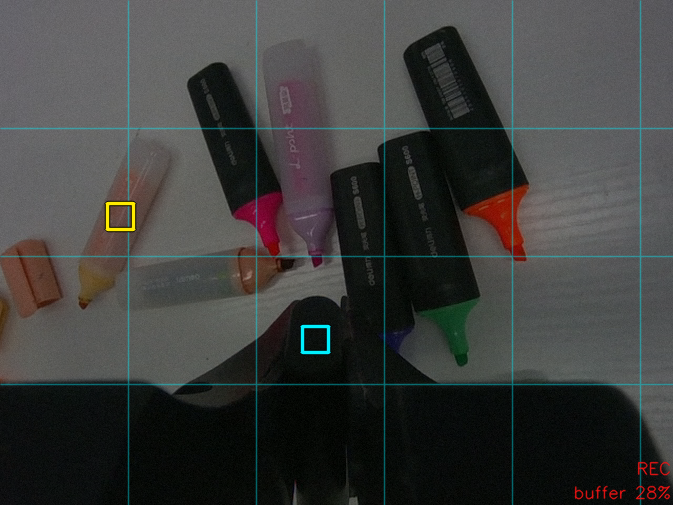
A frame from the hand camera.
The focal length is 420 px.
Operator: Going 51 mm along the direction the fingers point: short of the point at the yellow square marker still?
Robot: Yes
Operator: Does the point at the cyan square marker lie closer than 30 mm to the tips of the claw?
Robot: No
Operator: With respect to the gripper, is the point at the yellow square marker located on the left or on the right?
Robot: Left
